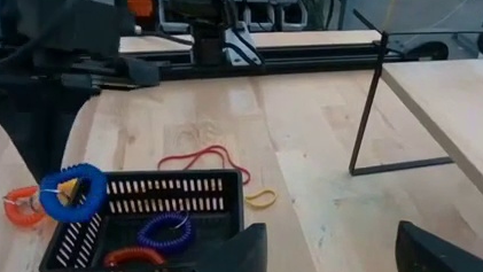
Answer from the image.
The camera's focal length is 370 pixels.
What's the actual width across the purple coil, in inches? 2.0in
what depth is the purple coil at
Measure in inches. 14.9in
